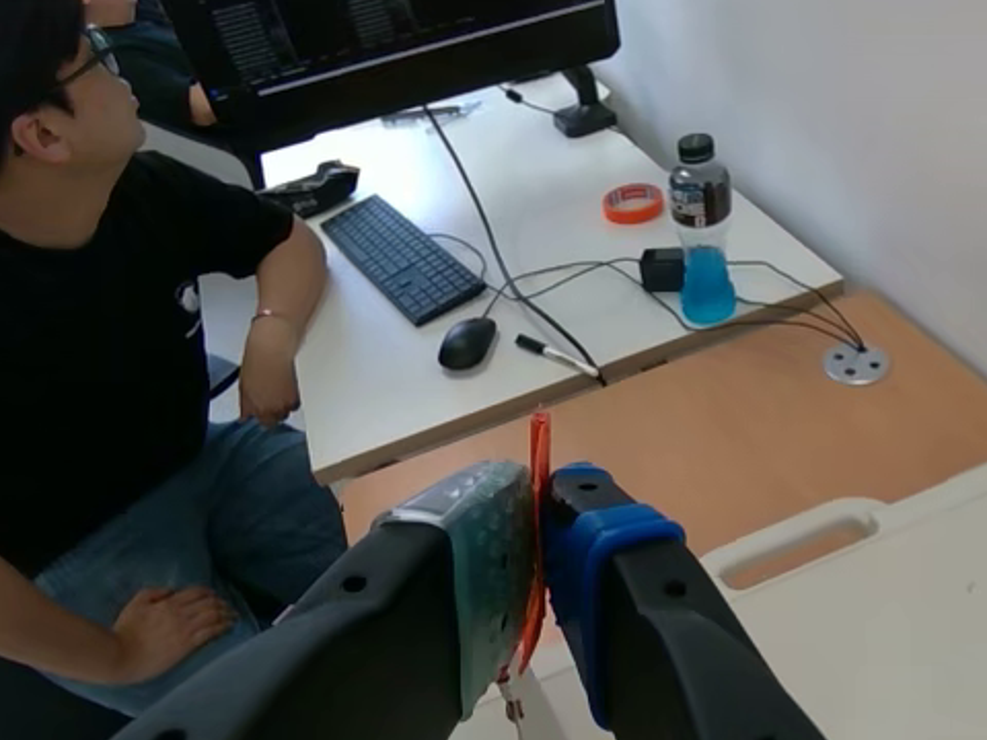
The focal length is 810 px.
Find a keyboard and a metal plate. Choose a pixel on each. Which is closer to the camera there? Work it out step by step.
Keyboard: pixel (406, 264), depth ≈ 119.3 cm
Metal plate: pixel (854, 366), depth ≈ 92.4 cm
Depths: 92.4 < 119.3
Answer: metal plate
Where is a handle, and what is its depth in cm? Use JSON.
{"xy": [858, 510], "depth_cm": 50.7}
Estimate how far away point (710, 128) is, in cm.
127.4
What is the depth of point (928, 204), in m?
0.86
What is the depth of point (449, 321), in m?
1.09
